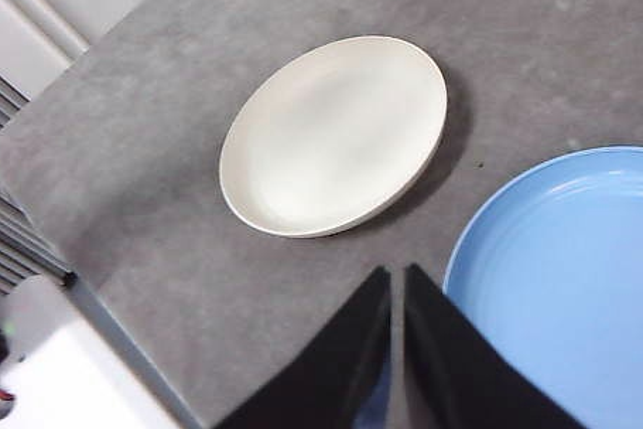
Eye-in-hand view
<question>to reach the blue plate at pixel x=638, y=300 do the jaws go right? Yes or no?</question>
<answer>yes</answer>
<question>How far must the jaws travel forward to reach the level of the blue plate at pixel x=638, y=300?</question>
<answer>Close to 20.1 cm.</answer>
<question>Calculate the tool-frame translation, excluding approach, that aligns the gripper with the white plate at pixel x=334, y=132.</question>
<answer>Move 5.1 cm left and 12.1 cm down.</answer>
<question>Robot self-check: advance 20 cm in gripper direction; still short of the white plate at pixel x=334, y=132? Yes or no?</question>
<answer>yes</answer>
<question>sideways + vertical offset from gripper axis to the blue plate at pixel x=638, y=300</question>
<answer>The gripper should go 13.8 cm right and 14.8 cm down.</answer>
